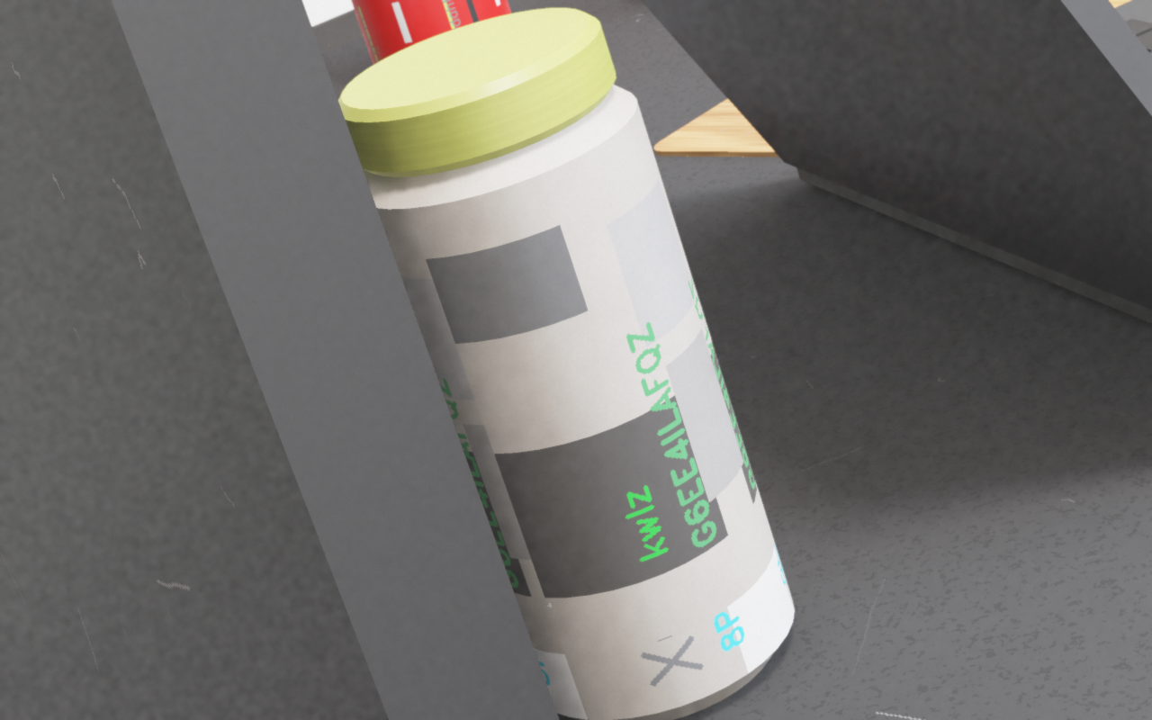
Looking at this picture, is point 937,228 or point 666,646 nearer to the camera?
point 666,646

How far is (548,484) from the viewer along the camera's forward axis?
20.80 inches

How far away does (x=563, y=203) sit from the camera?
0.507 m

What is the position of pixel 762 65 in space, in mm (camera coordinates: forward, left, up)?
(760, -56, 88)

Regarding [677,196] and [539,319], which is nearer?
[539,319]

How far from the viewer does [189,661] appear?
429 millimetres

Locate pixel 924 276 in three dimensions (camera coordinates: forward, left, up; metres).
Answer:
(0.744, -0.102, 0.024)

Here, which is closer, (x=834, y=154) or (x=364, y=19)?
(x=834, y=154)

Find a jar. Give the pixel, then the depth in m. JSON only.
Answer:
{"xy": [574, 362], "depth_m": 0.518}

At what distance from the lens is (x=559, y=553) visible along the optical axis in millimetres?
535

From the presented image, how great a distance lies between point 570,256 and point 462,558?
21.3 cm

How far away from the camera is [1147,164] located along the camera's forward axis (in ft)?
1.836

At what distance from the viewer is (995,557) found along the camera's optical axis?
57.7 centimetres

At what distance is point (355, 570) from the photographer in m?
0.297

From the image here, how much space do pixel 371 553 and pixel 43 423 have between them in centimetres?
18.1

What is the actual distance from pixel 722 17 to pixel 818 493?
178 millimetres

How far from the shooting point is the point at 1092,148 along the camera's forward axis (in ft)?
1.905

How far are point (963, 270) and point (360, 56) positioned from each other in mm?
538
